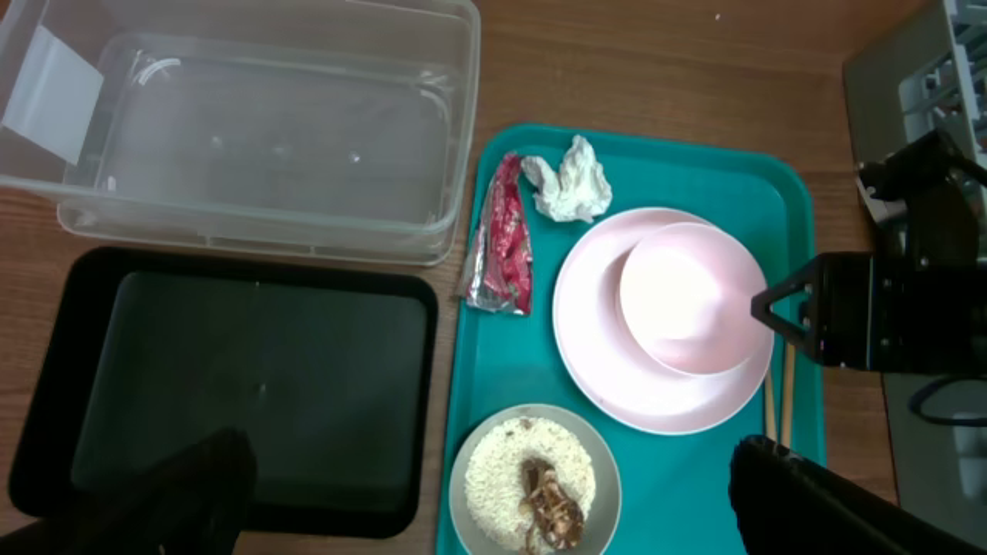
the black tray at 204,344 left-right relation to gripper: left
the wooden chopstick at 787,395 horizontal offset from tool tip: right: 9.7 inches
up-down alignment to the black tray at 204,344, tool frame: down: 5.8 inches
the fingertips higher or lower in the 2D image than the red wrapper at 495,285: lower
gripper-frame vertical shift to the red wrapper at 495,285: down: 4.1 inches
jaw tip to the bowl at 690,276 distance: 14.8 inches
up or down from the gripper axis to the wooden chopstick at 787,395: down
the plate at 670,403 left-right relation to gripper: right
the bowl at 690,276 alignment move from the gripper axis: right: 6.6 inches and down: 4.6 inches
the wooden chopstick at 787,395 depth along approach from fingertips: 10.3 inches
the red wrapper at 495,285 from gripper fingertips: 11.7 inches
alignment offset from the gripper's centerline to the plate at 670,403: right: 5.6 inches and down: 7.7 inches
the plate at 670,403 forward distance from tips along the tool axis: 9.8 inches
